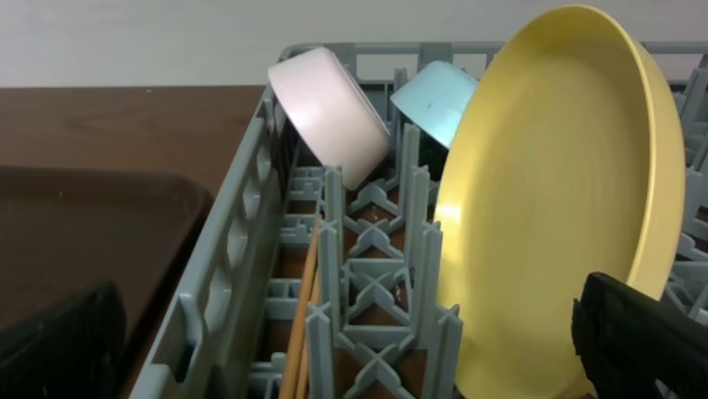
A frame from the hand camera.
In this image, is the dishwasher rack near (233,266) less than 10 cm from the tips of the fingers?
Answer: No
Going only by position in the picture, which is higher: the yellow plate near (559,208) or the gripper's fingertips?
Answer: The yellow plate near (559,208)
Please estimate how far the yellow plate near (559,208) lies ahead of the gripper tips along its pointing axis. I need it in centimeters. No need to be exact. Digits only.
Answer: 12
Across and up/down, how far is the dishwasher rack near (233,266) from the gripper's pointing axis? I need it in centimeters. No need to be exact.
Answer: left: 6, down: 9
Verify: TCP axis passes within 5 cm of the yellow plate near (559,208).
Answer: No
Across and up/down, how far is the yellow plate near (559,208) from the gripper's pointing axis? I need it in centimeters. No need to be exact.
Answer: right: 10, down: 5
